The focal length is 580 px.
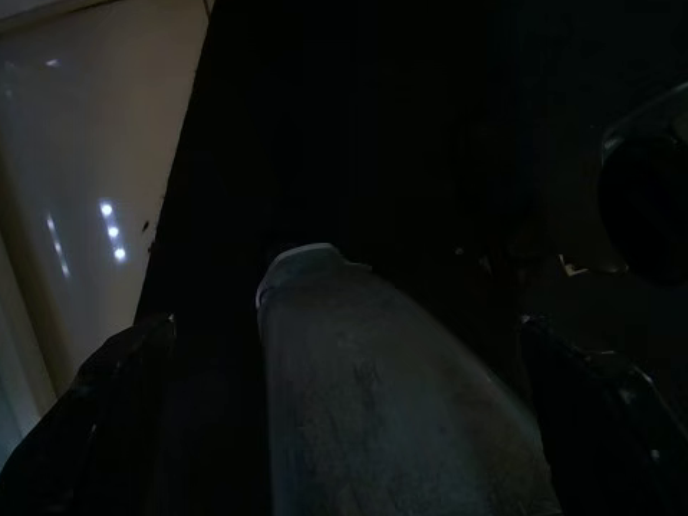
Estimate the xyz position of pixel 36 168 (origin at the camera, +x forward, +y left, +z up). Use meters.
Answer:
(0.555, 0.309, 0.090)

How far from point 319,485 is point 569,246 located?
300 mm

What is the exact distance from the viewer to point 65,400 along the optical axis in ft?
0.249

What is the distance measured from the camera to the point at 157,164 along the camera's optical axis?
58.2cm

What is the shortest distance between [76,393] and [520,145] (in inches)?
24.69

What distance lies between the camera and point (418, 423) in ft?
0.421

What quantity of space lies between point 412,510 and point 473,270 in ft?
1.822

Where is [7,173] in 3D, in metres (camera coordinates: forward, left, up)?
(0.548, 0.336, 0.085)

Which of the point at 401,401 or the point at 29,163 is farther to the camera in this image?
the point at 29,163

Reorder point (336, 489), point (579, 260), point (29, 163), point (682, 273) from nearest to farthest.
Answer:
point (336, 489)
point (682, 273)
point (579, 260)
point (29, 163)

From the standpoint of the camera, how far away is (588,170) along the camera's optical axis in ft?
1.115

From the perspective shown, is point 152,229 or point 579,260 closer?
point 579,260

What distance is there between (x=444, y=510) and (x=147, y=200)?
21.15 inches

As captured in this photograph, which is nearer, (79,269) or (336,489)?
(336,489)

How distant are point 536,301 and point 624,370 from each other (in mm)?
608

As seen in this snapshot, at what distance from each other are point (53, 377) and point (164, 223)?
0.644ft

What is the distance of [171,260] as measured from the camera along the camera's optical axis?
600 mm

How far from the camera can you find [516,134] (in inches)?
25.21

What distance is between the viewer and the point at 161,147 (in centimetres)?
58.1

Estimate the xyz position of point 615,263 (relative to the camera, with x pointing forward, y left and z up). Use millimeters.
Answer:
(341, -157, -4)

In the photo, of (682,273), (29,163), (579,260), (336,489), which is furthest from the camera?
(29,163)

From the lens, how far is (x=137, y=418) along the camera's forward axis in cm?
8.5

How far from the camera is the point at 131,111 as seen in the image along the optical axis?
0.570 meters
